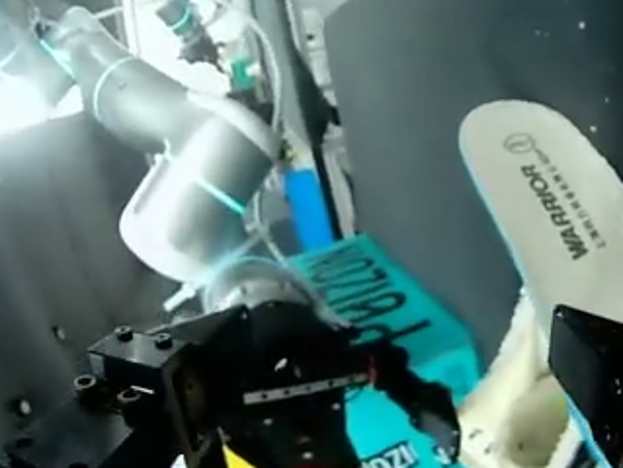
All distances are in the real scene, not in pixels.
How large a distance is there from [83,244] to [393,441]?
4.058m

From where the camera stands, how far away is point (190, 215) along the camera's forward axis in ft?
1.179

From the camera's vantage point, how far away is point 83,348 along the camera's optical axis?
3.270m

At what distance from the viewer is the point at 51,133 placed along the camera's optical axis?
3346 millimetres

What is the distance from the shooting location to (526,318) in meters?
0.188

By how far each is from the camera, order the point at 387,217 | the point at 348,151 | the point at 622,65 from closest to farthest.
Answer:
the point at 622,65 → the point at 387,217 → the point at 348,151

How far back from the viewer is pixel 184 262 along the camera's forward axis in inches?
14.66

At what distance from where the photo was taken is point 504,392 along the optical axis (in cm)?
20.1

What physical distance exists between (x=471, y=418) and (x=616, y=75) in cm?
19.8

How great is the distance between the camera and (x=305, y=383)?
10.12 inches

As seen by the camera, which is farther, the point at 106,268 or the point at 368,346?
the point at 106,268

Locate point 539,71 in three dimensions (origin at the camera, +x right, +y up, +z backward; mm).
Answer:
(119, 85, -181)

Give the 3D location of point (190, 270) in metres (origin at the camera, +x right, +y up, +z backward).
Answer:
(-0.115, -0.036, -0.379)

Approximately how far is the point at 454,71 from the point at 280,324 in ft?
0.743

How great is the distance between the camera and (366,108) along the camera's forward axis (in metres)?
0.521

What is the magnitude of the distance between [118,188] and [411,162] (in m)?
4.585

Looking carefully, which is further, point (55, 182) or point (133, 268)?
point (133, 268)

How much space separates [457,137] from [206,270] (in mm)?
255

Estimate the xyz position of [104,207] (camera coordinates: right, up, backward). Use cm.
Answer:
(-231.1, 20.2, -416.5)

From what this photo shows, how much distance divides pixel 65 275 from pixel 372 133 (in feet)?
12.040

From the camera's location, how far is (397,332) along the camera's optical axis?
0.452 meters

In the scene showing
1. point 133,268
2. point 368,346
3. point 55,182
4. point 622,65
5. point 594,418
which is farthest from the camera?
point 133,268

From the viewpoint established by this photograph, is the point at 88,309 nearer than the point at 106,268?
Yes
